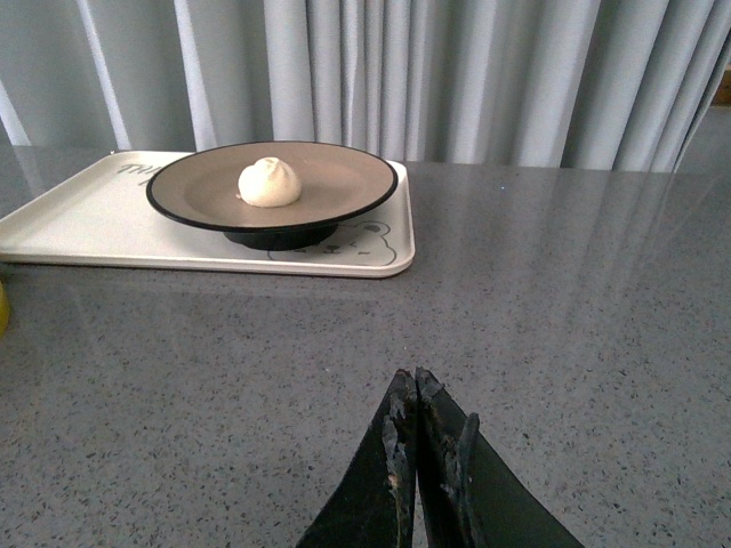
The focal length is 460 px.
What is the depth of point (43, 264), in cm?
39.0
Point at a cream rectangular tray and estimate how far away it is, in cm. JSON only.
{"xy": [79, 223], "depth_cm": 45.6}
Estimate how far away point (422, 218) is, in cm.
49.0
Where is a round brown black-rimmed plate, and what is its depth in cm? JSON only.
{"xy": [343, 184], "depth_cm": 47.5}
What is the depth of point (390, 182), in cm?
42.4
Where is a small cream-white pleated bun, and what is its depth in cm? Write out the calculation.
Pixel: (270, 180)
Endpoints: (238, 182), (300, 182)
Size in the image = 300 - 238 = 62 px
Physical size: about 5.9 cm
Distance from the camera = focal length * physical size / size in the image = 460 * 5.9 / 62 = 43.8 cm
